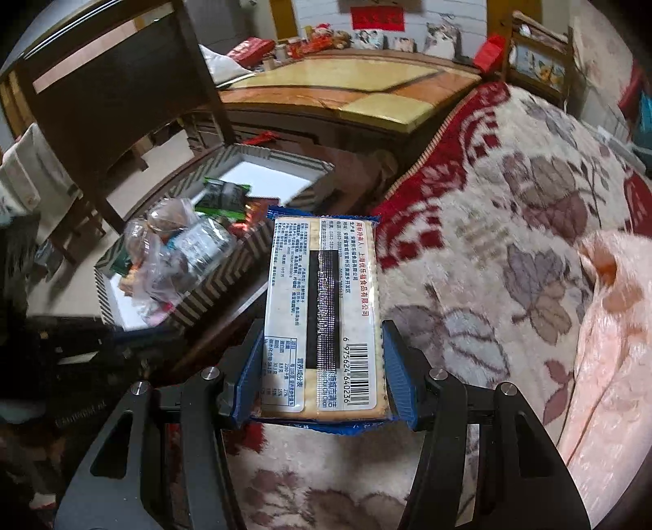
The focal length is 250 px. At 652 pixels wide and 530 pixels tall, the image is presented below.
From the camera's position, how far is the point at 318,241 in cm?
12.9

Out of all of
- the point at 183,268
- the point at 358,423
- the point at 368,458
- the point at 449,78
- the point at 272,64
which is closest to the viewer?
the point at 358,423

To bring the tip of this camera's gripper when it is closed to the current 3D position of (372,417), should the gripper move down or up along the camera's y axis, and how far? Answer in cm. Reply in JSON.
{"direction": "down", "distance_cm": 2.8}

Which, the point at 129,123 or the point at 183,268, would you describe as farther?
the point at 129,123

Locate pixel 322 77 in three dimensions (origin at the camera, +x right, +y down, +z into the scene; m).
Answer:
(-0.001, -0.672, 0.707)

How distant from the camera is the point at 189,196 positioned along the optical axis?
14.43 inches

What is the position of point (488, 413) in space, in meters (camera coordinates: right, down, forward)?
(0.056, 0.049, 0.060)

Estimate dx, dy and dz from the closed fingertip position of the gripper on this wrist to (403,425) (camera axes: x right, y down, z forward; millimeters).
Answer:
(63, 88, 33)

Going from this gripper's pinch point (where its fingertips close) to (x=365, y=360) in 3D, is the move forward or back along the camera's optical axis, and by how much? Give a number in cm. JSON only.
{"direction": "back", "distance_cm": 2.6}

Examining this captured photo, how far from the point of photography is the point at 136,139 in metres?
0.342

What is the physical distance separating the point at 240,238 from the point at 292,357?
0.602ft

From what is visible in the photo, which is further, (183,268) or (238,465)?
(183,268)

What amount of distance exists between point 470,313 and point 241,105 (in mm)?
860

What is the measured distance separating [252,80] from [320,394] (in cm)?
126.2

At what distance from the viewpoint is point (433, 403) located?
0.066 m

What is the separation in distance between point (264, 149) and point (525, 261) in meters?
0.395

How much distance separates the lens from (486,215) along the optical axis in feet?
0.882

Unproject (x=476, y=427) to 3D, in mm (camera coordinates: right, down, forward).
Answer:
(121, 126, 139)

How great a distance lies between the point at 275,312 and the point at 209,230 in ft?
0.563

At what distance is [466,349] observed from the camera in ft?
0.616

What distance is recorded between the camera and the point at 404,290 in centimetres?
23.2

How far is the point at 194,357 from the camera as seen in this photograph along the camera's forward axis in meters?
0.211

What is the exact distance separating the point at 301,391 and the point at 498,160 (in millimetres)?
407

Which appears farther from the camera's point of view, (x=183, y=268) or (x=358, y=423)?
(x=183, y=268)

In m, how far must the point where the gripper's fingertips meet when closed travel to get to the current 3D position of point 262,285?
0.135

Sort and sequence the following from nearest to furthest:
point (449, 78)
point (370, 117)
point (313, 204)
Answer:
point (313, 204)
point (370, 117)
point (449, 78)

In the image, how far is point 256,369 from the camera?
9.4 centimetres
